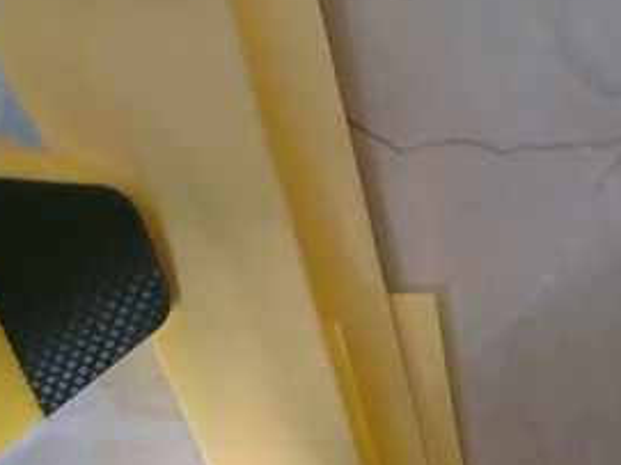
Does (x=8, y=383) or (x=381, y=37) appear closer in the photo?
(x=381, y=37)

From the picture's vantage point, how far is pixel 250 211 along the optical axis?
0.283 feet

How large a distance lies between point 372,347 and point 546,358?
17 millimetres

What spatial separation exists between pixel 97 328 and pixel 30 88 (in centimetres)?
3.7

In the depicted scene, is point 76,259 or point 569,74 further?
point 76,259

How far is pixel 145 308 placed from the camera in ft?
0.314

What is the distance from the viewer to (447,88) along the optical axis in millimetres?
70

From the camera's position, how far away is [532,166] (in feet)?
0.215

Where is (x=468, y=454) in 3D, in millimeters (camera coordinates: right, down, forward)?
(13, 19, 75)

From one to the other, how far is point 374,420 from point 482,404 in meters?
0.012

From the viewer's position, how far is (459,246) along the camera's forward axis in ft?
0.236

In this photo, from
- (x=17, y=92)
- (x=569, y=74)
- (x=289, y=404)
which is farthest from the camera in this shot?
(x=17, y=92)

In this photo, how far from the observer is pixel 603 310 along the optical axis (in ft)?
0.207

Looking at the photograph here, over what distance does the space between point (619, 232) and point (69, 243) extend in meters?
0.056

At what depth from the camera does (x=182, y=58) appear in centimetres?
9.0

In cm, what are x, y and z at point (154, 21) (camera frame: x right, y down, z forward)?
(-1.5, -2.1, 9.3)

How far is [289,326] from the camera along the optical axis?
86 millimetres

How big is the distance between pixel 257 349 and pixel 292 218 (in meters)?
0.015

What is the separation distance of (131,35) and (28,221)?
22 millimetres

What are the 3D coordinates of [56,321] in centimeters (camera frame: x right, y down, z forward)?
(-2.7, 1.0, 9.6)

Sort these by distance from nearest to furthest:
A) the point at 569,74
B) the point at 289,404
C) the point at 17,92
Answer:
the point at 569,74
the point at 289,404
the point at 17,92

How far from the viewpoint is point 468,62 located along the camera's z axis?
69 millimetres

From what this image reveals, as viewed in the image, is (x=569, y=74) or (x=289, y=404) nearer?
(x=569, y=74)
